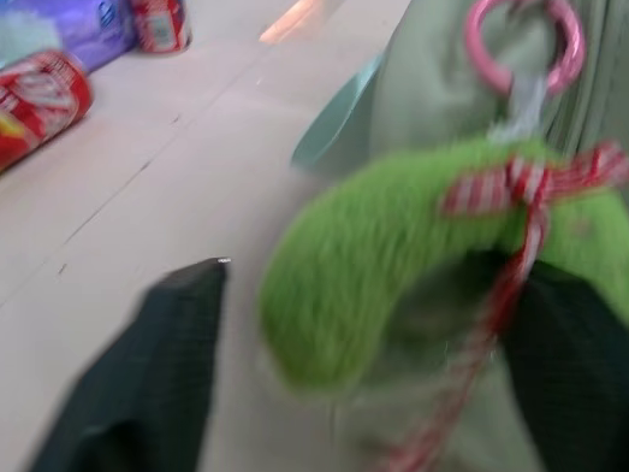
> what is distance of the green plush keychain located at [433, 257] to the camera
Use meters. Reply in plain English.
The green plush keychain located at [433, 257] sits 0.083 m from the camera.
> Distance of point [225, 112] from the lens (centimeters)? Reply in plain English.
From where the picture was taken, point [225, 112] is about 38.1 cm away.
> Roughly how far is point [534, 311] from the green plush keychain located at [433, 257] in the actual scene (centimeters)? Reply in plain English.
The actual distance between point [534, 311] and the green plush keychain located at [433, 257] is close to 1.9 cm.
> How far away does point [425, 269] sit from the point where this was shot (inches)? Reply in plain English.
Seen from the camera, point [425, 269] lies at a depth of 3.4 in.
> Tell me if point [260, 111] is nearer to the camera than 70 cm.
Yes
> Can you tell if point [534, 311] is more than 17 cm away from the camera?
No
